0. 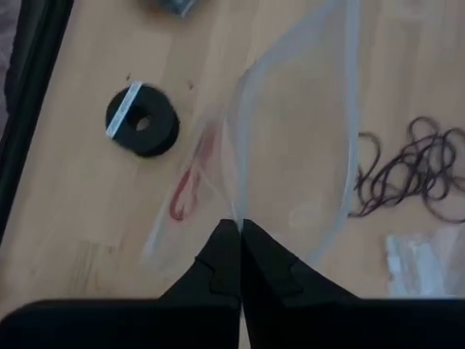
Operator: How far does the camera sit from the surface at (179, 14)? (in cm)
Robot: 33.1 centimeters
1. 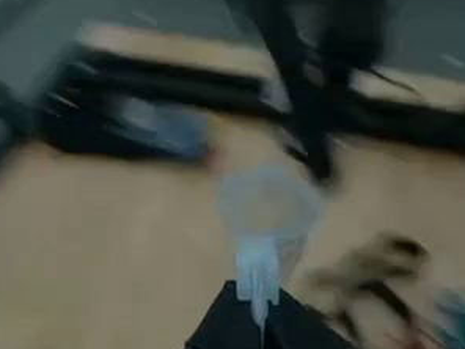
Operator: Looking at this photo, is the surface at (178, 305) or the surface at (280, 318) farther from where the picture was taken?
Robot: the surface at (178, 305)
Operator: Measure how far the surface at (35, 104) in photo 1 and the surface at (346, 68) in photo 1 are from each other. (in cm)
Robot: 38.9 centimeters
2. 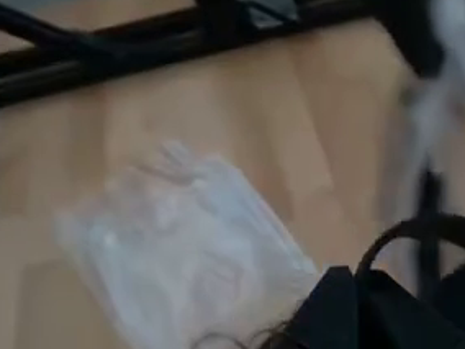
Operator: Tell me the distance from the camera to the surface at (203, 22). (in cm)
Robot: 63.2 centimeters
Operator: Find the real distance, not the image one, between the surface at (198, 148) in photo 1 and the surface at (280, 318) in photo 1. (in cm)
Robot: 52.4 centimeters
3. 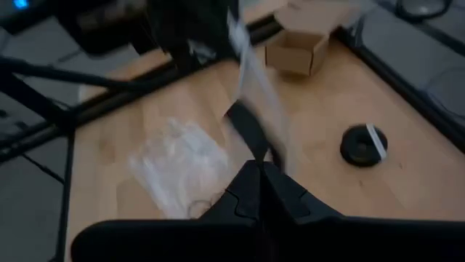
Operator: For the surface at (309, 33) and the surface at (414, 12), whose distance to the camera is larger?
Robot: the surface at (414, 12)
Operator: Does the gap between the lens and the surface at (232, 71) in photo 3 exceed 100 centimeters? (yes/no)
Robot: no
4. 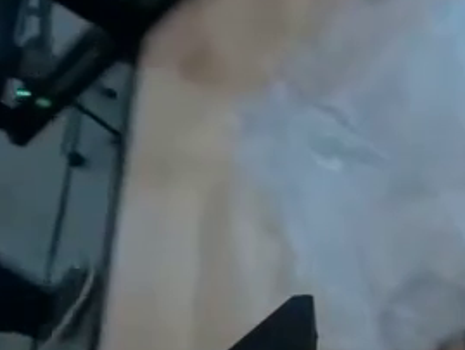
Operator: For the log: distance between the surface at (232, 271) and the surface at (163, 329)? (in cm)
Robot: 7.3 centimeters
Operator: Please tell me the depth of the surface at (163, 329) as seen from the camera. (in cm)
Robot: 37.5 centimeters
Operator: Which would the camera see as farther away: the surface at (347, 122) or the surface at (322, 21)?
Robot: the surface at (322, 21)
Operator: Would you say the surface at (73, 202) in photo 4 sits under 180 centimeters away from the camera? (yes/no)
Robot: no
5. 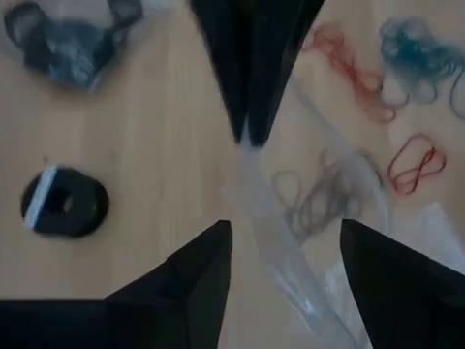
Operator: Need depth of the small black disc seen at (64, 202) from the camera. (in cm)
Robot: 31.6 centimeters
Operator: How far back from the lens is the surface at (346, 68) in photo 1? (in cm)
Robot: 62.5 centimeters
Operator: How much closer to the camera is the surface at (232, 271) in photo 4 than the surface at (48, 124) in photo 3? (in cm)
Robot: 30.4 centimeters
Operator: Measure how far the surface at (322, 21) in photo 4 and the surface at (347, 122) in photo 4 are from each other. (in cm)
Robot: 8.8 centimeters
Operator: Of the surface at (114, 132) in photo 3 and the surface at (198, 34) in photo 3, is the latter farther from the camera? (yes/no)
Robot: no
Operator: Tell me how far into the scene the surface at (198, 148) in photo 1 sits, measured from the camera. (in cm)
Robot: 60.3 centimeters
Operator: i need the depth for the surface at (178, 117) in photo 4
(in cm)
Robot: 47.0 centimeters
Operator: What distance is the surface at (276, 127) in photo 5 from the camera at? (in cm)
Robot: 35.6 centimeters
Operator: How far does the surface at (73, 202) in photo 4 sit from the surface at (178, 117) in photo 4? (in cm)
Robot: 203.2 centimeters
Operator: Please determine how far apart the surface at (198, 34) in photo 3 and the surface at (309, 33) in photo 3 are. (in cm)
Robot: 43.4 centimeters
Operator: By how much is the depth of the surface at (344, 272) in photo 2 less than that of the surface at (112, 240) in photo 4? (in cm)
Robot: 38.2 centimeters
